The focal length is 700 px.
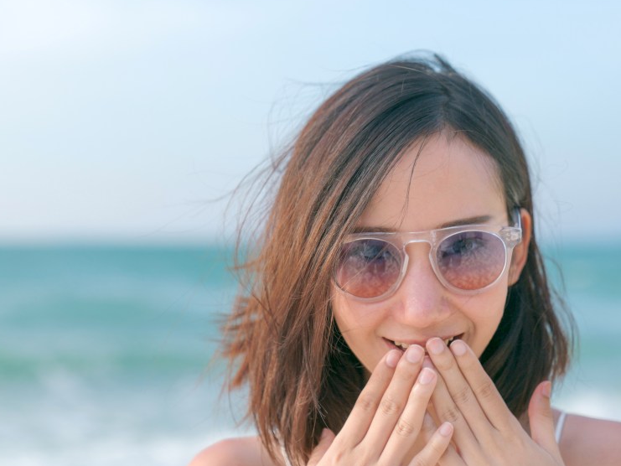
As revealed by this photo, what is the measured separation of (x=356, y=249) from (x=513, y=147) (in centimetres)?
77

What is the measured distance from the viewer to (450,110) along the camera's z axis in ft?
7.37

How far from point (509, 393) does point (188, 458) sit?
636 centimetres

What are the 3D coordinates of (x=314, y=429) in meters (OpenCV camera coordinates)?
(0.01, 0.68, 2.42)

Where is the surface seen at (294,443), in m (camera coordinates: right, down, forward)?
(-0.05, 0.72, 2.39)

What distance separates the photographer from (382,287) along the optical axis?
2.10 m

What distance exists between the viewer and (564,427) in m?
2.52

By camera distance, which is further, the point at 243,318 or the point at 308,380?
the point at 243,318

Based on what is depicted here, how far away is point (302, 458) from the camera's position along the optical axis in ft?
7.87

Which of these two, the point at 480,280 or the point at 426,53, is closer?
the point at 480,280

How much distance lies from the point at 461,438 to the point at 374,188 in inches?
31.2

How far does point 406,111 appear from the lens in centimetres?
220

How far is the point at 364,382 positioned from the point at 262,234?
67cm

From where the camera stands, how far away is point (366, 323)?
85.1 inches

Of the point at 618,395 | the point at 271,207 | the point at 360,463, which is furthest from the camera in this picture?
the point at 618,395

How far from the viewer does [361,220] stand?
6.93ft

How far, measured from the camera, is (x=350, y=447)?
2.10 m

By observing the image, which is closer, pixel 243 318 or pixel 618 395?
pixel 243 318

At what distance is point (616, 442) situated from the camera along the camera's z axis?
247 cm

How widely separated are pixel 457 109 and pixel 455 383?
2.81 feet

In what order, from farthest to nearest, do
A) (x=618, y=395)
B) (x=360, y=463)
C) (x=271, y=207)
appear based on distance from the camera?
(x=618, y=395) > (x=271, y=207) > (x=360, y=463)

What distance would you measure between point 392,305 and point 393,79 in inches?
30.1

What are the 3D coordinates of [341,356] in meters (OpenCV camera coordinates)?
(0.11, 0.43, 2.46)
